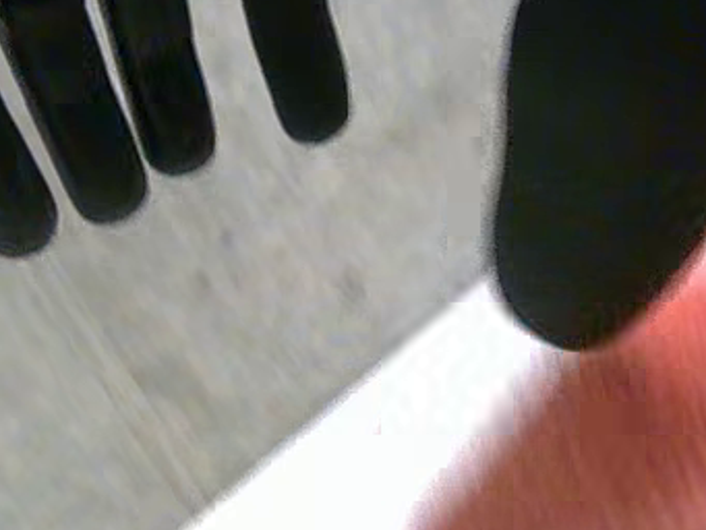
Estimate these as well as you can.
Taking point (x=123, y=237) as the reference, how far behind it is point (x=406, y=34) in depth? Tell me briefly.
Relative to the camera, point (x=406, y=34) is deeper than point (x=123, y=237) by 6.3 in.
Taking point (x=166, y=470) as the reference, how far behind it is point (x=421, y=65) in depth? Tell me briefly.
Relative to the camera, point (x=421, y=65) is deeper than point (x=166, y=470) by 6.5 in.
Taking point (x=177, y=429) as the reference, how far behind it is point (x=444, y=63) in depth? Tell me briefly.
Relative to the camera, point (x=444, y=63) is deeper than point (x=177, y=429) by 6.8 in.
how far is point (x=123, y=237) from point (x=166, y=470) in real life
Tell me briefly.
The real-world distance between point (x=166, y=470) and point (x=123, y=237) is approximately 7.2 in.
